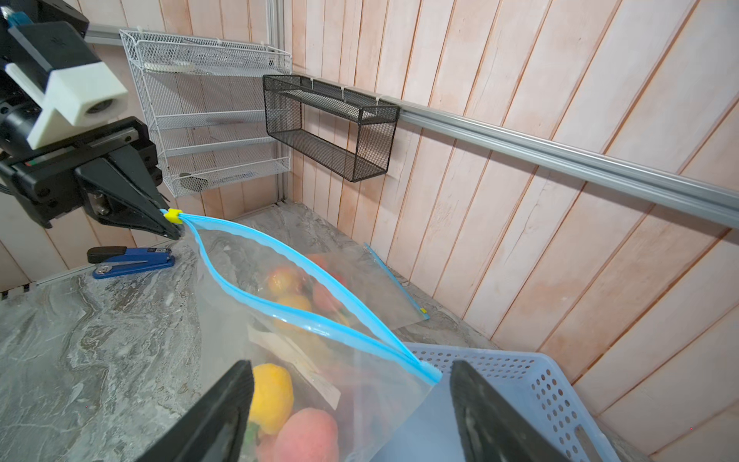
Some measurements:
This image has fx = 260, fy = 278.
- Quick one: depth of point x=181, y=56? In millimetres, please.
- 539 mm.
- Please tell me whether point x=509, y=236 or point x=559, y=167 is farther from the camera.
- Point x=509, y=236.
- Tell me the distance from the camera to point x=569, y=17. In millimetres, please.
- 354 mm.
